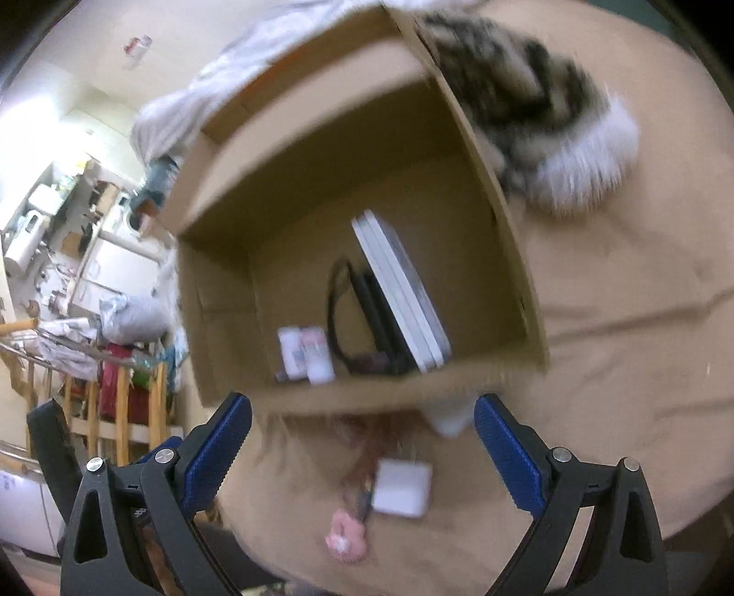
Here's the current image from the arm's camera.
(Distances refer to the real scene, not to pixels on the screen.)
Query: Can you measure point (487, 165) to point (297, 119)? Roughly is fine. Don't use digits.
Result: One hundred fifty-four millimetres
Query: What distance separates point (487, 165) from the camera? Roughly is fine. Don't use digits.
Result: One hundred sixteen millimetres
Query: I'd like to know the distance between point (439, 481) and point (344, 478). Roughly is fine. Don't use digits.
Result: Eighty-nine millimetres
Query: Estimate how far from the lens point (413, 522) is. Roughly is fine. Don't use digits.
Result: One hundred eighty-six millimetres
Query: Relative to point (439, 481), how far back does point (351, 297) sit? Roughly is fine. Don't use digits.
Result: Seventy-seven millimetres
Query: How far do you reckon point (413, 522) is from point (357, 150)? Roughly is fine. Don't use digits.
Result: Three hundred two millimetres
